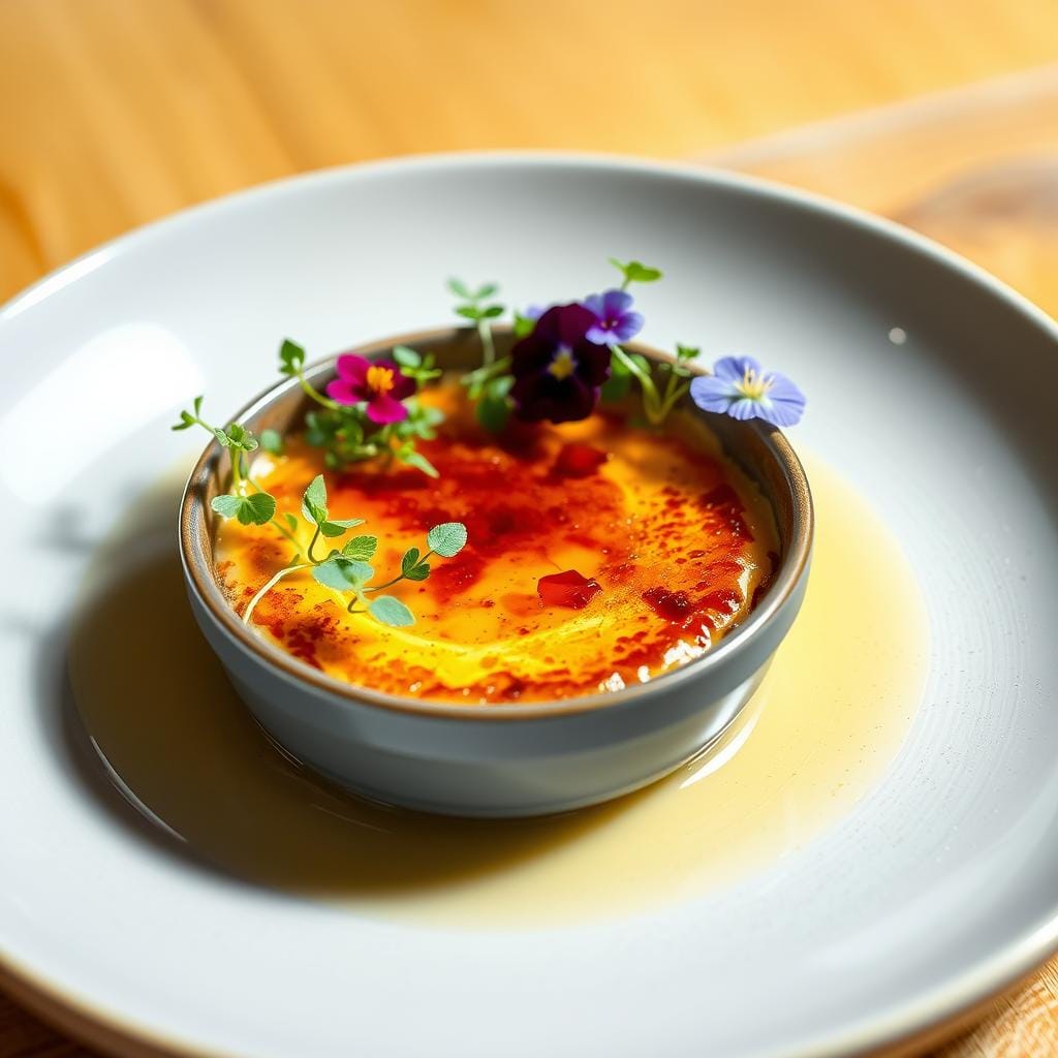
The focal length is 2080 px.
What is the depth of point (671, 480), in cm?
40.8
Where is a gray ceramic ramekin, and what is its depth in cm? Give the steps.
Location: (501, 733)
Endpoints: (218, 656), (768, 660)
Size in the image = sqrt((768 - 218)^2 + (660 - 656)^2) = 550 px
Physical size: about 9.3 cm
Depth = focal length * physical size / size in the image = 2080 * 9.3 / 550 = 35.2 cm
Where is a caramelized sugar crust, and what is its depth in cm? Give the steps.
Location: (529, 562)
Endpoints: (220, 579), (775, 540)
Size in the image = sqrt((775 - 220)^2 + (579 - 540)^2) = 556 px
Physical size: about 10.3 cm
Depth = focal length * physical size / size in the image = 2080 * 10.3 / 556 = 38.5 cm
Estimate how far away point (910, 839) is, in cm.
35.2
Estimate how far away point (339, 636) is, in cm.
37.0
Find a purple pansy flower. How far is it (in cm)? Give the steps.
Location: (559, 367)
Endpoints: (541, 421), (577, 305)
Size in the image = sqrt((577 - 541)^2 + (421 - 305)^2) = 121 px
Physical size: about 2.4 cm
Depth = focal length * physical size / size in the image = 2080 * 2.4 / 121 = 41.3 cm
